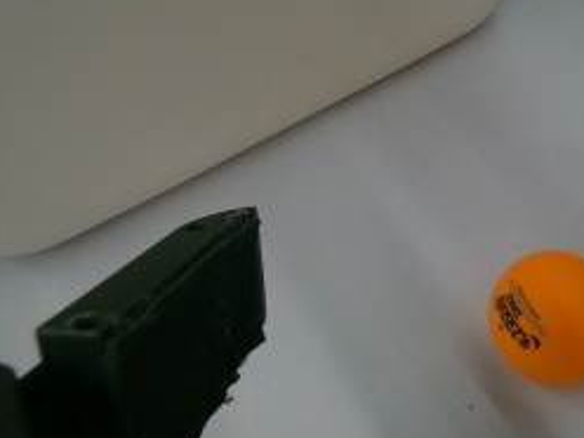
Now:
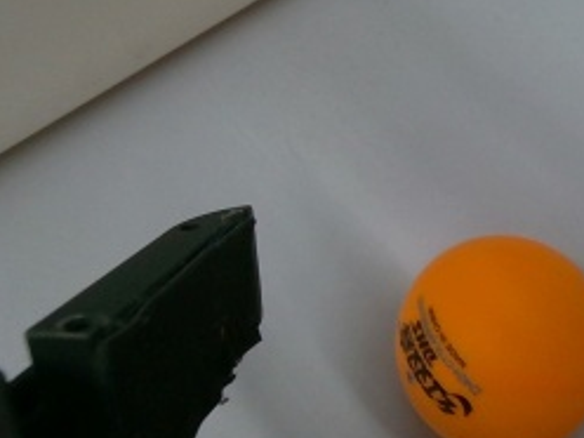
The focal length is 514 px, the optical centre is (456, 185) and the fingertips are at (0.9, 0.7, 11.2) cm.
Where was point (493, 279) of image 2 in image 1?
[557, 272]
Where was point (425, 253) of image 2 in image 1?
[489, 267]
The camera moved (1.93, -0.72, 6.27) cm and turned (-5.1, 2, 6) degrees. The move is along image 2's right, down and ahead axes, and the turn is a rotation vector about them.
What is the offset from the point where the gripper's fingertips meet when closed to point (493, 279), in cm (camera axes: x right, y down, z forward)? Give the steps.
Same point in image 1: (557, 272)
Lens distortion: small
Corrected for the turn = (557, 272) rotated by (5.1, -2, -6) degrees = (544, 215)
Parallax in y = 215 - 279 = -64 px
Pixels from centre = 215 - 185 = 30 px
Depth = (focal length × move down - pixels from centre × move ahead) / parallax = (514 × (-0.72) - 30 × 6.27) / (-64) = (-370.08 - 188.1) / (-64) = -558.18 / (-64) = 8.7 cm
Right of the camera = (x - centre x) × depth / focal length = (493 - 456) × 8.7 / 514 = 0.6 cm
Down from the camera = (y - centre y) × depth / focal length = (279 - 185) × 8.7 / 514 = 1.6 cm
Offset = (right, down, depth) - fingertips = (0.6, 1.6, 8.7) - (0.9, 0.7, 11.2) = (-0.3, 0.9, -2.5) cm
If I closed now, would that point be between the fingertips? maybe
